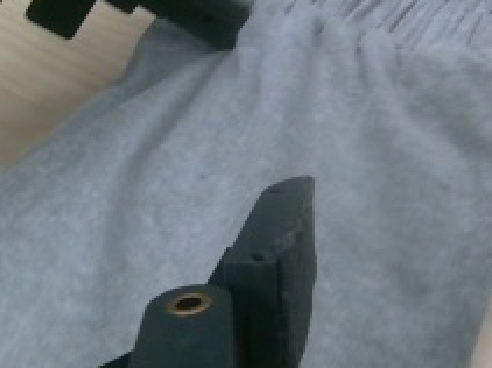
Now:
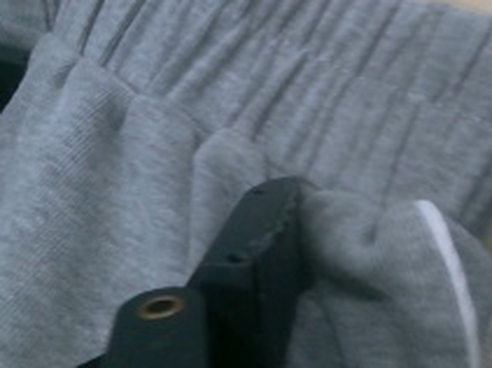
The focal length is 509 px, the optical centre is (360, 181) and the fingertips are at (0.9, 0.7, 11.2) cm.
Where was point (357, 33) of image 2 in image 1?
out of view
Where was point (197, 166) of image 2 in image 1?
[360, 48]
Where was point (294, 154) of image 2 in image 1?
[409, 38]
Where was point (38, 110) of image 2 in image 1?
[271, 26]
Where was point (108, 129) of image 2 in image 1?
[315, 32]
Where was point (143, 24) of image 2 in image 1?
out of view
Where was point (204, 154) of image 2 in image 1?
[363, 42]
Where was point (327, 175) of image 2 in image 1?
[428, 43]
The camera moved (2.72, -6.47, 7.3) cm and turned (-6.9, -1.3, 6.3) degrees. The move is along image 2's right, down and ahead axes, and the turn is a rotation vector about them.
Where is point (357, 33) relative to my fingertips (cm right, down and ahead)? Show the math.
In image 1: out of view, so can't triangulate
Estimated depth: about 10.3 cm
Right of the camera = (x - centre x) * depth / focal length = (357 - 360) * 10.3 / 509 = -0.1 cm
Down from the camera = (y - centre y) * depth / focal length = (33 - 181) * 10.3 / 509 = -3.0 cm
From the fingertips = (right, down, depth) - fingertips = (-0.1, -3.0, 10.3) - (0.9, 0.7, 11.2) = (-1.0, -3.7, -0.9) cm
Is that point where the fingertips would close? no
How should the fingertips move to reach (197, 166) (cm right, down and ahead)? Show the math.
In image 1: (360, 48)
Lens distortion: small
Without the rotation = (360, 48) rotated by (6.9, 1.3, -6.3) degrees = (353, -20)
Disparity in y = -20 - 166 = -186 px
Pixels from centre = -20 - 181 = -201 px
Depth = (focal length * move down - pixels from centre * move ahead) / disparity = (509 * (-6.47) - (-201) * 7.3) / (-186) = (-3293.23 - (-1467.3)) / (-186) = -1825.93 / (-186) = 9.8 cm
Right of the camera = (x - centre x) * depth / focal length = (197 - 360) * 9.8 / 509 = -3.1 cm
Down from the camera = (y - centre y) * depth / focal length = (166 - 181) * 9.8 / 509 = -0.3 cm
From the fingertips = (right, down, depth) - fingertips = (-3.1, -0.3, 9.8) - (0.9, 0.7, 11.2) = (-4.0, -1.0, -1.4) cm
Is that point where the fingertips would close? maybe
